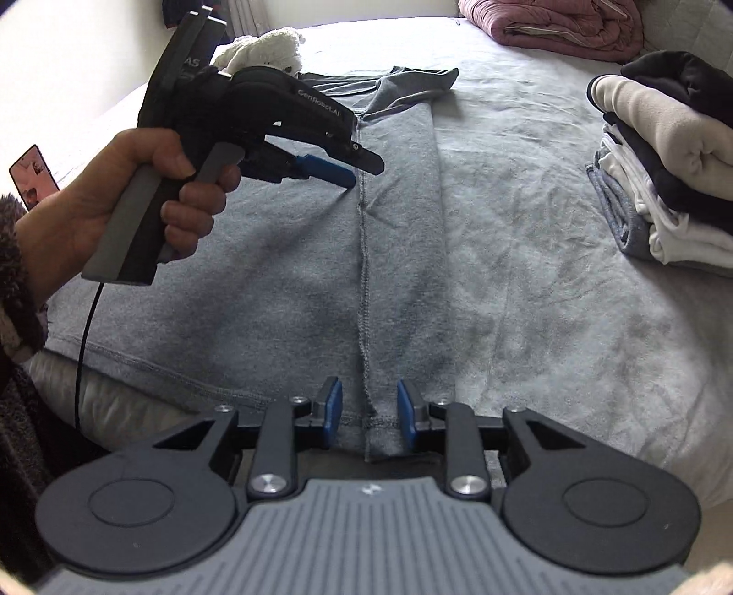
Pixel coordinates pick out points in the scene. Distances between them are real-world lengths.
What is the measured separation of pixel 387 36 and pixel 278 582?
1.141 m

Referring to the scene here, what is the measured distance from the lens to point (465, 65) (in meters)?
0.528

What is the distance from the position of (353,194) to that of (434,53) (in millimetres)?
592

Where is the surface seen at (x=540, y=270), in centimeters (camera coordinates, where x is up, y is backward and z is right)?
(2.3, -21.3, 11.8)

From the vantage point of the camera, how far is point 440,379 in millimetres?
174

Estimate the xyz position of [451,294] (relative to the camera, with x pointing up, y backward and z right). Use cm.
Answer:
(0.5, -20.9, 5.1)

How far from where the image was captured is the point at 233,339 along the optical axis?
0.671ft

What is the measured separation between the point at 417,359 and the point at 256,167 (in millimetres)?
190

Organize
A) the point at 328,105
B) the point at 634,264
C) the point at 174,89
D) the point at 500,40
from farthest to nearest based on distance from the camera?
1. the point at 500,40
2. the point at 634,264
3. the point at 328,105
4. the point at 174,89

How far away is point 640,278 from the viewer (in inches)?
7.72

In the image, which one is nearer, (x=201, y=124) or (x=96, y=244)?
(x=96, y=244)

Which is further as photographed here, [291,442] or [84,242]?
[84,242]

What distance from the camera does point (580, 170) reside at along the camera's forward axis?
0.289 m

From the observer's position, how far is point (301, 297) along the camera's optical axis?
0.719 ft

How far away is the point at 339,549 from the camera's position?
41 millimetres

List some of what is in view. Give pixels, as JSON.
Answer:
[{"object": "phone", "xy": [34, 176]}]

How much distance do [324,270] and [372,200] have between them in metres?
0.081

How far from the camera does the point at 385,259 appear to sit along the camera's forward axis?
0.230 metres
